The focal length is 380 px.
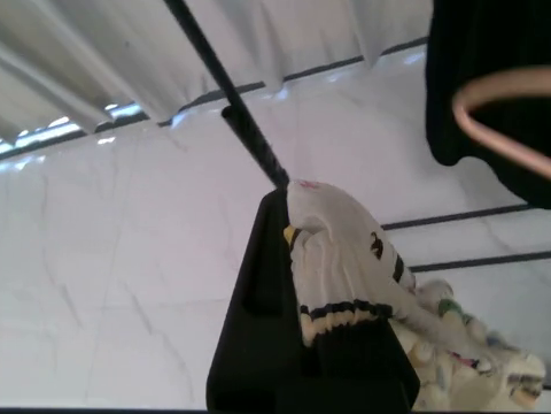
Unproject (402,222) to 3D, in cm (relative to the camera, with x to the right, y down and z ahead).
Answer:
(39.8, 4.9, 118.4)

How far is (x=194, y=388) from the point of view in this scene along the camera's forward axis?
1.162 metres

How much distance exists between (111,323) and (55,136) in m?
1.172

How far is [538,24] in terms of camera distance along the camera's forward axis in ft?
1.493

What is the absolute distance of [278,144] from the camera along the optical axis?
1.487 metres

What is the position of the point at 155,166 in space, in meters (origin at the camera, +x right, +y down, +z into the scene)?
(-0.547, -0.185, 1.674)

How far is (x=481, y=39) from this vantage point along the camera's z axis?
0.538m

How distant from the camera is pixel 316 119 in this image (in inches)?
58.31

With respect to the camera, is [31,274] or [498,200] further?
[31,274]

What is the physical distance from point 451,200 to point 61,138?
1.920m

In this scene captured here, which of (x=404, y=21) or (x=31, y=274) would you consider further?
(x=31, y=274)

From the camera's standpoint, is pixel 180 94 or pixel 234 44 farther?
pixel 180 94

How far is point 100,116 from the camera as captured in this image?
1811 millimetres

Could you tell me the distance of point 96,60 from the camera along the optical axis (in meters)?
1.411

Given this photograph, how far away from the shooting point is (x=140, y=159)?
1729 mm

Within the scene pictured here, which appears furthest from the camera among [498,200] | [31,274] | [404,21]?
[31,274]

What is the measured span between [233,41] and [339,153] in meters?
0.594

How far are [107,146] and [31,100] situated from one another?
42.0 cm

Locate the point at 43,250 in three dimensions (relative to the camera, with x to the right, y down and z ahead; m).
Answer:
(-1.084, 0.202, 1.672)

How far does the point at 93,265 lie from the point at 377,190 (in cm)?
118.2

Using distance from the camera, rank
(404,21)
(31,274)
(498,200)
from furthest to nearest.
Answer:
(31,274), (404,21), (498,200)

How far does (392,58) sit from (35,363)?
6.032ft

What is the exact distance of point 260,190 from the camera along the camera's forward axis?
1.409m
